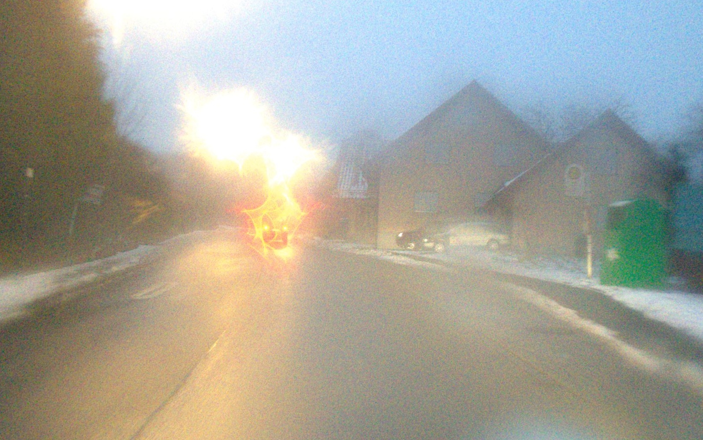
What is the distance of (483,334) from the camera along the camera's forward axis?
1027cm

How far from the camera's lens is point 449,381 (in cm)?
725

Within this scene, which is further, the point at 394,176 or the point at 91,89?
the point at 394,176

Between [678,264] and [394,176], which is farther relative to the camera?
[394,176]

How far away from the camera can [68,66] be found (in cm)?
1885

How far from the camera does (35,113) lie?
17.6 metres

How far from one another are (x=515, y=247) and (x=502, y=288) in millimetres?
16680

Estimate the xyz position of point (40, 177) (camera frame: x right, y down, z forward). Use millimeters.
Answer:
(-8160, -1052, 18898)

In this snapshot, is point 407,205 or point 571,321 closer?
point 571,321

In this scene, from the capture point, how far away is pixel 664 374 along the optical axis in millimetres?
7374

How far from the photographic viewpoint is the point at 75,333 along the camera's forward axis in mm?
9782

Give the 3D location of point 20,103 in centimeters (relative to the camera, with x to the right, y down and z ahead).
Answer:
(-787, -265, 1719)

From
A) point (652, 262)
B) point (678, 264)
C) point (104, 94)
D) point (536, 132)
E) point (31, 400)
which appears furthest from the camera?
point (536, 132)

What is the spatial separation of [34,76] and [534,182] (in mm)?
24140

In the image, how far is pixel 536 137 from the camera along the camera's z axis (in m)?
40.3

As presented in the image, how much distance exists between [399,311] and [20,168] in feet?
34.3

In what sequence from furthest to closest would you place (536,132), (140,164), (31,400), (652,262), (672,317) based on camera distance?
1. (536,132)
2. (140,164)
3. (652,262)
4. (672,317)
5. (31,400)

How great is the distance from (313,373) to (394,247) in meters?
34.0

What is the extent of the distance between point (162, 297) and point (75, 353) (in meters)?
6.18

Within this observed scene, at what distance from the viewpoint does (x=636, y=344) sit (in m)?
9.01

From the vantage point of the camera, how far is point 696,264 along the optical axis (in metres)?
17.8

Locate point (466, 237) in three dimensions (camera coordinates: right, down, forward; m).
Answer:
(5.80, 0.85, 35.68)

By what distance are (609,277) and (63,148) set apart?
14.2 metres
